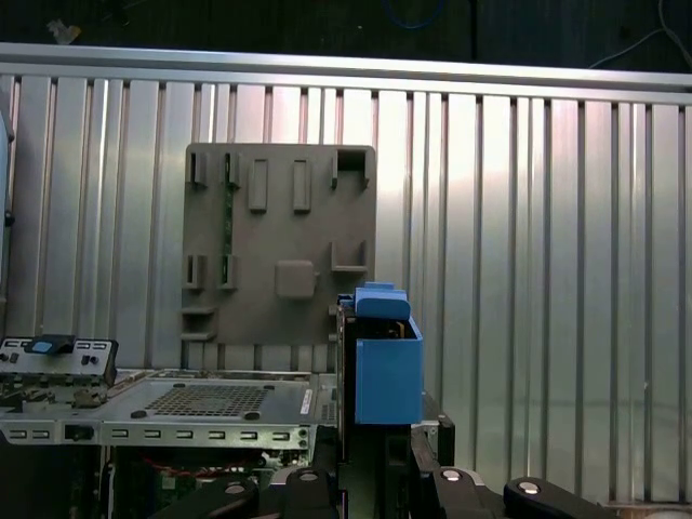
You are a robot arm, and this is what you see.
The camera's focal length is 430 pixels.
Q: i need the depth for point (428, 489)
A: Approximately 10.9 centimeters.
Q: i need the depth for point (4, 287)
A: Approximately 45.3 centimeters.
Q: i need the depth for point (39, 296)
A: Approximately 45.8 centimeters.
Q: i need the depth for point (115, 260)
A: Approximately 46.3 centimeters.
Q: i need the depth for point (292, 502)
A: Approximately 9.7 centimeters.
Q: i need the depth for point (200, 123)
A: Approximately 47.1 centimeters.
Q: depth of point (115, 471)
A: Depth: 37.1 centimeters.
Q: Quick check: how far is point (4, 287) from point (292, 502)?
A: Just about 50.3 centimeters.
